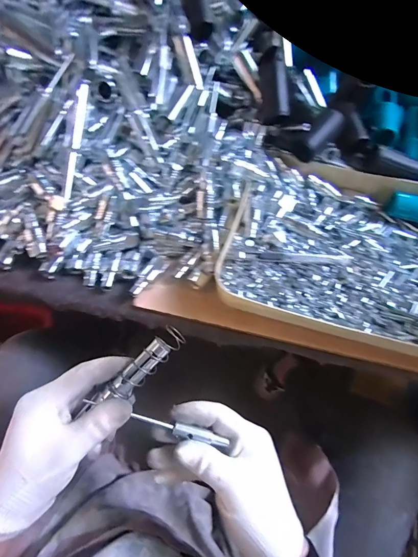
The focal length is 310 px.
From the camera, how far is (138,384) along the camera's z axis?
0.917 feet

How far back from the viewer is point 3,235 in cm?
38.1

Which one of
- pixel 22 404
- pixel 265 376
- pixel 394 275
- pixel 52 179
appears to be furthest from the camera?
pixel 265 376

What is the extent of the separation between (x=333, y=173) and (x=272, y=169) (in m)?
0.09

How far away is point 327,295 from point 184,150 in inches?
9.37

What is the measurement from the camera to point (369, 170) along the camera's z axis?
15.43 inches

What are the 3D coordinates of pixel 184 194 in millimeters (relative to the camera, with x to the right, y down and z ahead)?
(-30, -103, 381)

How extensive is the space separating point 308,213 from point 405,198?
118 millimetres

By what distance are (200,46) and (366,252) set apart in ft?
1.09

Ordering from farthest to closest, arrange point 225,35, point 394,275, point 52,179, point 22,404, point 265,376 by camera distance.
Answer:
point 265,376
point 225,35
point 52,179
point 394,275
point 22,404

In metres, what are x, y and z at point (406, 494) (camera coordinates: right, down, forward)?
(0.247, 0.270, 0.389)

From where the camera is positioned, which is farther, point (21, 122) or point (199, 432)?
point (21, 122)

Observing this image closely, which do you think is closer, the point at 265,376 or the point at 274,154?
the point at 274,154

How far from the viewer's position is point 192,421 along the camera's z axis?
27.8cm

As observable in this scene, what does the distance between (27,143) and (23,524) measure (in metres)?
0.38

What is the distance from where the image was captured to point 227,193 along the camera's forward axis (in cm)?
36.4

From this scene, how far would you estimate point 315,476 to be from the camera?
0.40 metres

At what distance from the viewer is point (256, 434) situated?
28.0cm

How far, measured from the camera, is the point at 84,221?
0.36 metres

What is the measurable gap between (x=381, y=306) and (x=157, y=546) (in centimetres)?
33.6

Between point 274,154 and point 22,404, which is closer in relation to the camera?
point 22,404

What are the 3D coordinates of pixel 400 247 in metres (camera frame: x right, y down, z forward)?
(0.235, -0.039, 0.383)

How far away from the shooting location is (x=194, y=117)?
374 mm
